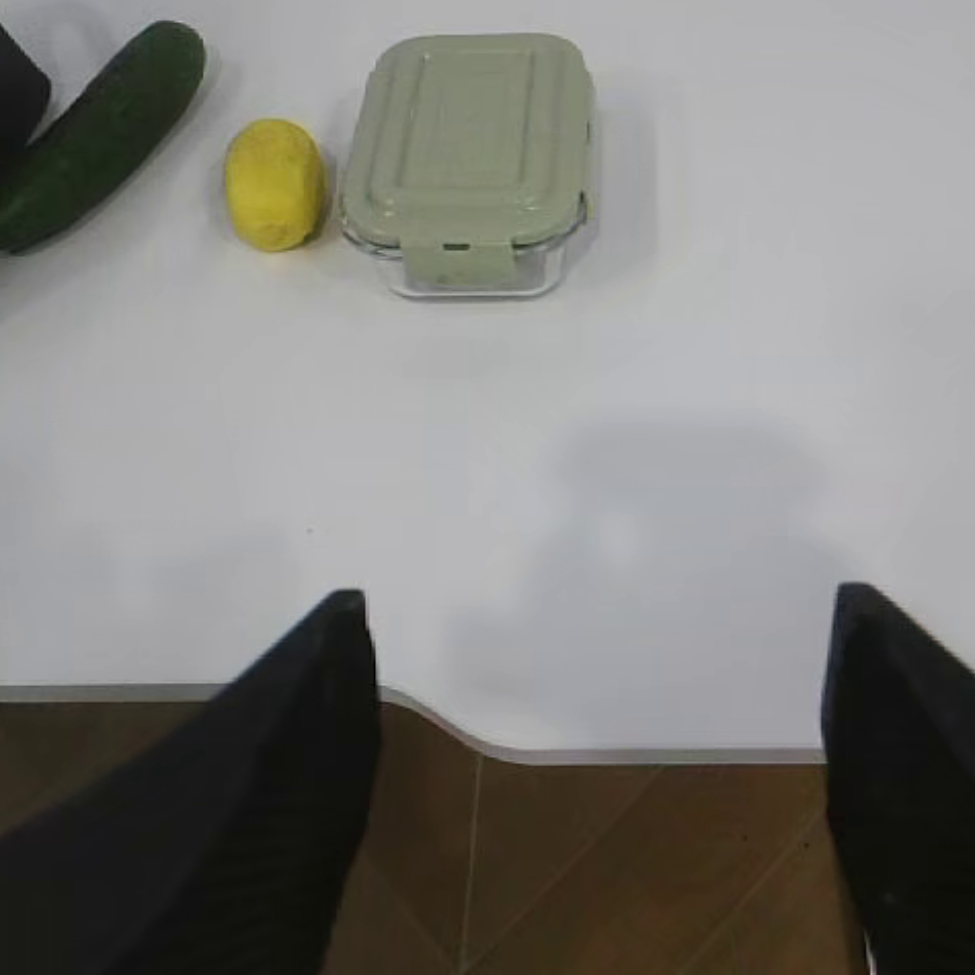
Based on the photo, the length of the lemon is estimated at 0.065 meters.
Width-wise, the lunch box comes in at 0.108 meters.
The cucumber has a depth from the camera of 0.498 meters.
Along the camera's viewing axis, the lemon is 0.464 meters out.
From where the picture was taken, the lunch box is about 0.433 meters away.
